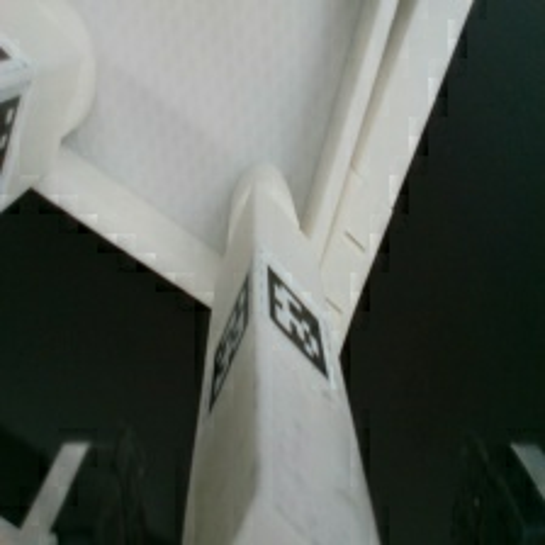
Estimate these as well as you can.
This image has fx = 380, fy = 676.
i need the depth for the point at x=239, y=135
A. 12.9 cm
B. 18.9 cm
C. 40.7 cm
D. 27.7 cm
B
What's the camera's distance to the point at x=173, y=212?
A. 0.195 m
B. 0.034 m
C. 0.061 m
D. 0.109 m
A
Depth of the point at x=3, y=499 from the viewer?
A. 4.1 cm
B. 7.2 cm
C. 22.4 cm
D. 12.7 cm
C
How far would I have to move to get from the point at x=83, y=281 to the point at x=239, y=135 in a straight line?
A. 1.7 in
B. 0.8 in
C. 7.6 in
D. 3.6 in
D
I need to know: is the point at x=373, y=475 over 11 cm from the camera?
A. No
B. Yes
B
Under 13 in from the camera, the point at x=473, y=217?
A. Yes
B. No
A
